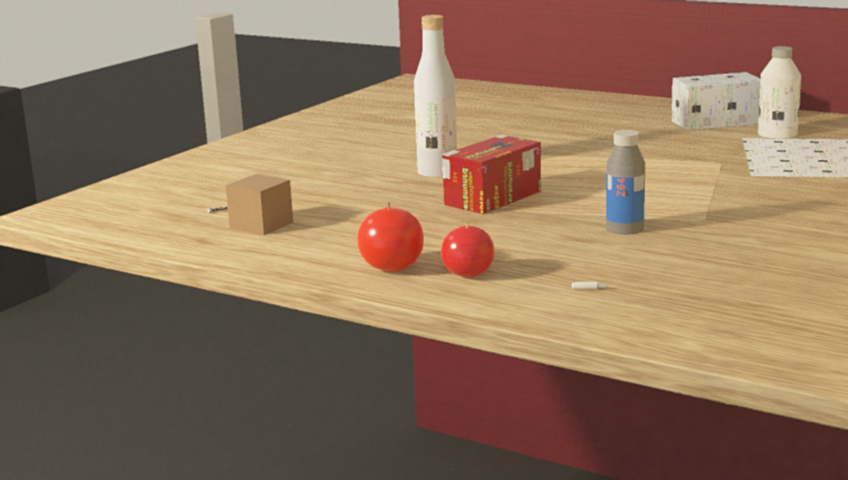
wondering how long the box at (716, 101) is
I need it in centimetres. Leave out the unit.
14
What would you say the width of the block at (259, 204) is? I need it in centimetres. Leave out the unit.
8
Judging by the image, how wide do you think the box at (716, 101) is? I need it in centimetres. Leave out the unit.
8
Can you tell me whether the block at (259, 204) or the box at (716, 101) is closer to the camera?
block
